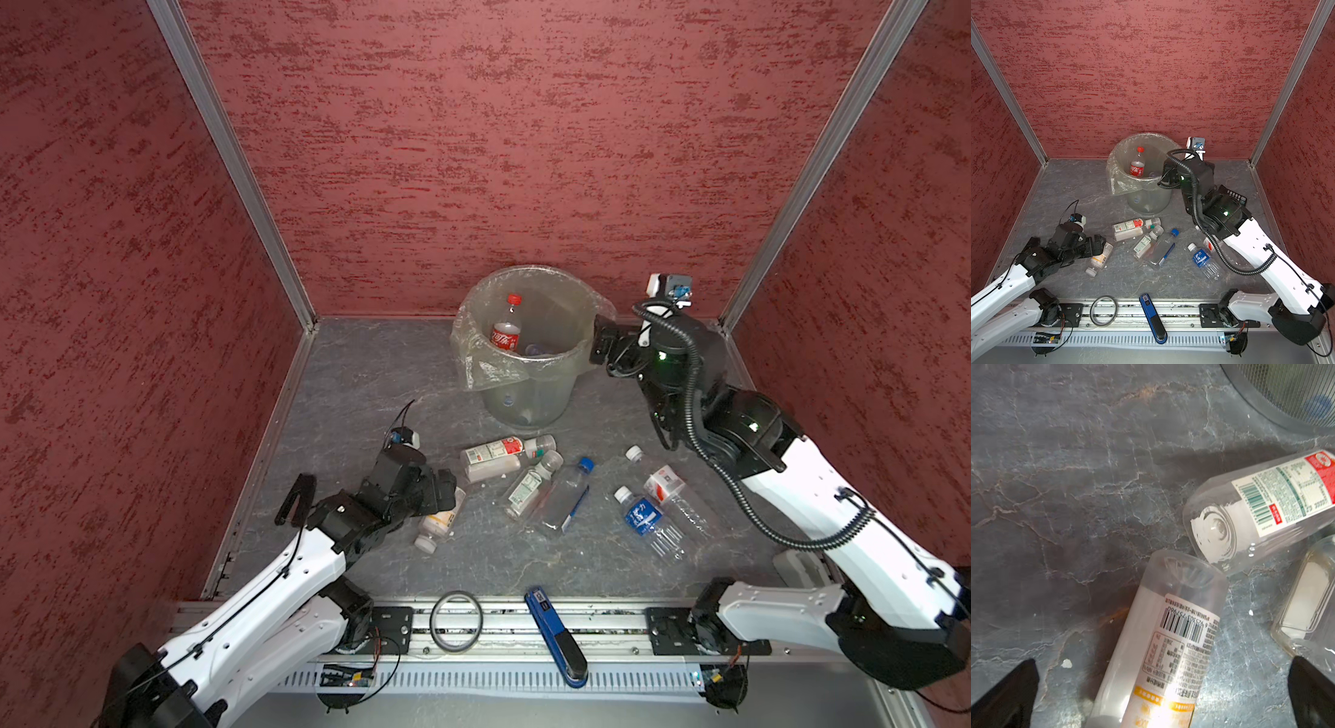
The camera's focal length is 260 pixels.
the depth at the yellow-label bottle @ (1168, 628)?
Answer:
5.7 inches
